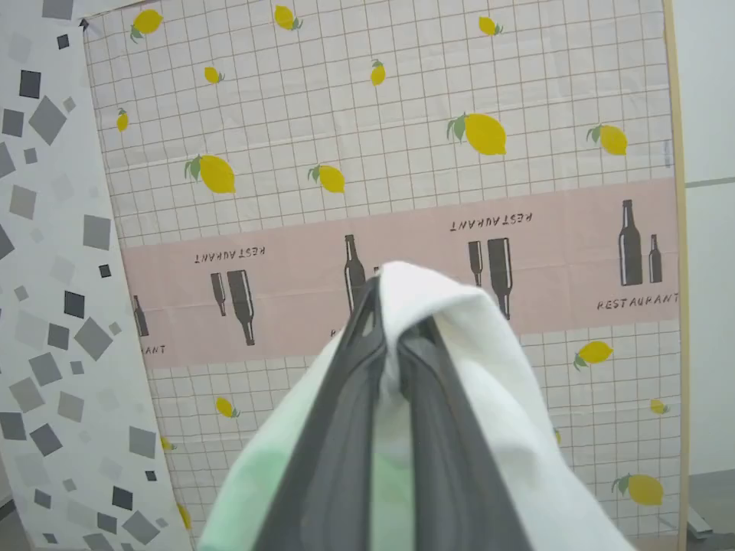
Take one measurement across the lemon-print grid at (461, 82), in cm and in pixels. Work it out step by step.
True size: about 120.4 cm
Edge pixels: (100, 129), (665, 56)
Size in pixels = sqrt((665 - 100)^2 + (129 - 56)^2) = 570 px
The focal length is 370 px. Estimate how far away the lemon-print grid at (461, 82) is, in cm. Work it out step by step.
Depth = focal length * true size / size in pixels = 370 * 120.4 / 570 = 78.2 cm
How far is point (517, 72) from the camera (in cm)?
74.5
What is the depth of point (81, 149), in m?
0.84
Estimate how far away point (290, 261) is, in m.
0.83
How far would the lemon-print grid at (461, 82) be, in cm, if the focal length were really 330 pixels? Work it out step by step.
Depth = focal length * true size / size in pixels = 330 * 120.4 / 570 = 69.7 cm
